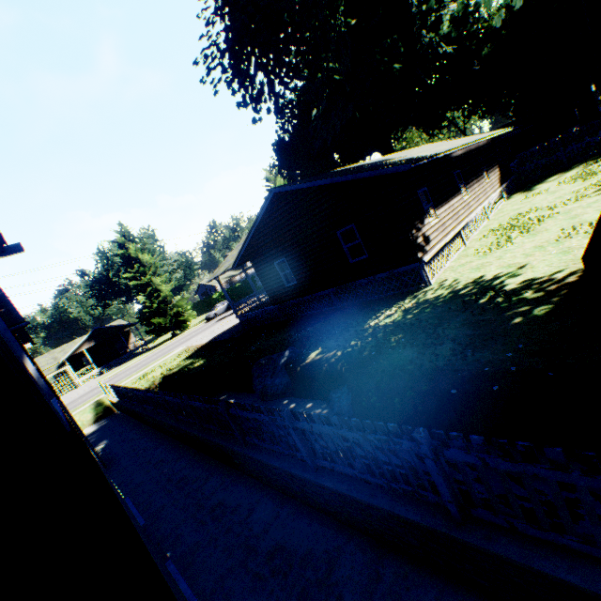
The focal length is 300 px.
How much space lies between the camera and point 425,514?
12.3 feet

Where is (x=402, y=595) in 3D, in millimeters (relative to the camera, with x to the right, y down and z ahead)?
(1349, 3910, 3979)

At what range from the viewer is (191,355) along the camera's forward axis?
913 inches

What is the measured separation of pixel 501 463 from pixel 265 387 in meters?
9.07

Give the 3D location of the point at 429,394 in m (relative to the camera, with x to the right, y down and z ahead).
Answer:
(2.67, 1.95, 6.22)

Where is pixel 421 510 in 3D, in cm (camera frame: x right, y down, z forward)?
(154, 267, 382)

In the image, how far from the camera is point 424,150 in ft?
54.4

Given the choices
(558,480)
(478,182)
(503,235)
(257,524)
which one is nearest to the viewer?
(558,480)

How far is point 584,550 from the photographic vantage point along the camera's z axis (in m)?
2.63

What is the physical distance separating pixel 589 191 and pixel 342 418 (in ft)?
57.5

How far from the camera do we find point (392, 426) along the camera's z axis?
11.8 ft

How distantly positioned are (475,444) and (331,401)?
6.42 meters

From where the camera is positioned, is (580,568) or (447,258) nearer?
(580,568)

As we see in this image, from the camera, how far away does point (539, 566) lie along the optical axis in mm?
2855

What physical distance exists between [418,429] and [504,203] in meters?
23.6

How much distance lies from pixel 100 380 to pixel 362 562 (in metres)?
43.0

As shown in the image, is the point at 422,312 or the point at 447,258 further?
the point at 447,258

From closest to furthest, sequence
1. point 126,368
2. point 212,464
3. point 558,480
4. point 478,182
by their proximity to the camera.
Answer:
point 558,480 < point 212,464 < point 478,182 < point 126,368

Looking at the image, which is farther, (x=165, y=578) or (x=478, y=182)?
(x=478, y=182)

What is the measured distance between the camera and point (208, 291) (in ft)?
225

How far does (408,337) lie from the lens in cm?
848

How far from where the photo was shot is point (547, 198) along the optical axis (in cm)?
1642

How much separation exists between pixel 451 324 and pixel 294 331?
8595 millimetres
